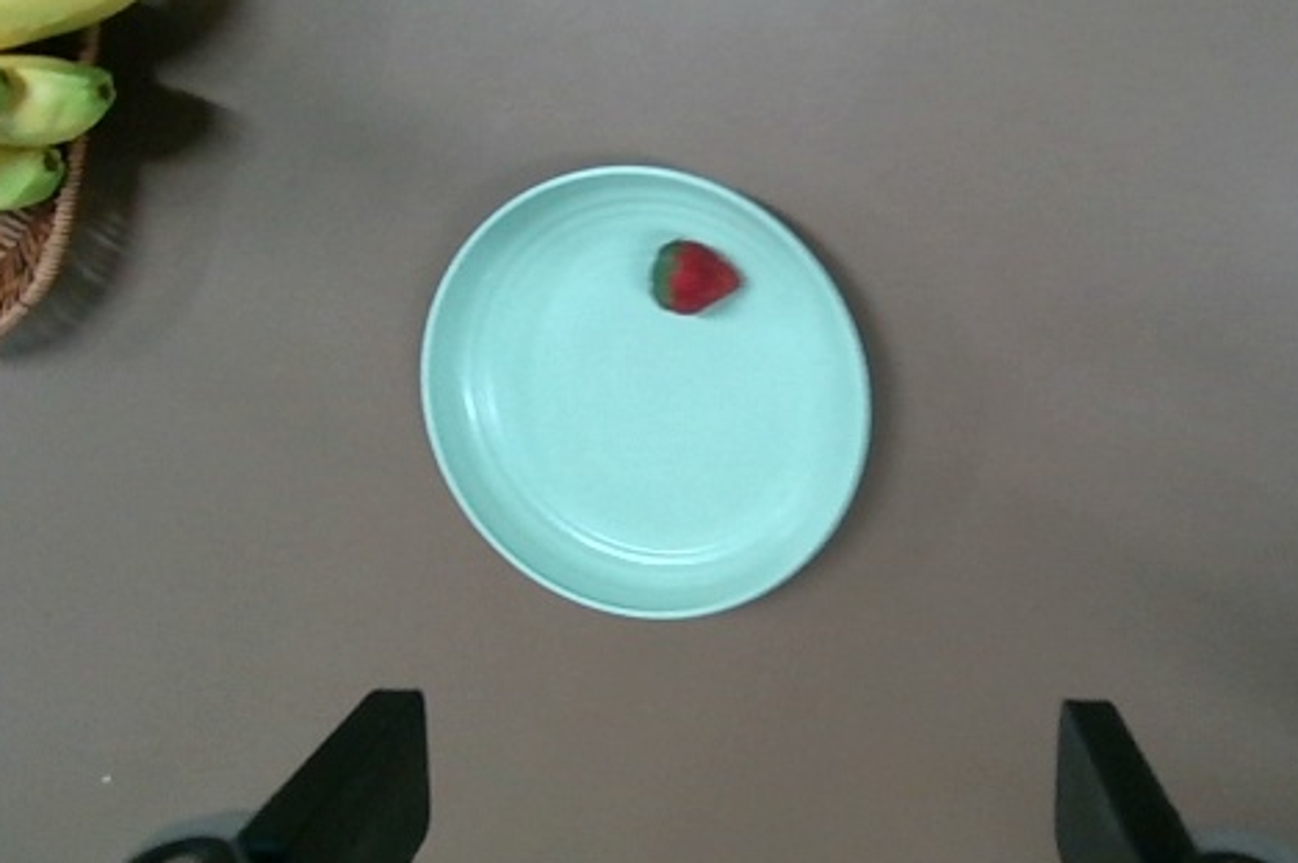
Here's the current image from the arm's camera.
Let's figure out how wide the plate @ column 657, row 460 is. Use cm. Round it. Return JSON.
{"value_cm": 20}
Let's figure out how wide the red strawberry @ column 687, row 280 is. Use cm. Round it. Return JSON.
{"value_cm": 3}
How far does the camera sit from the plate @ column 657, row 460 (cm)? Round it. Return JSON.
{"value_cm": 48}
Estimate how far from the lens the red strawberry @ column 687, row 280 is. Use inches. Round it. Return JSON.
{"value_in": 17}
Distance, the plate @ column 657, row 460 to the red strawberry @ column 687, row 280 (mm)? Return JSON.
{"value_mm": 93}
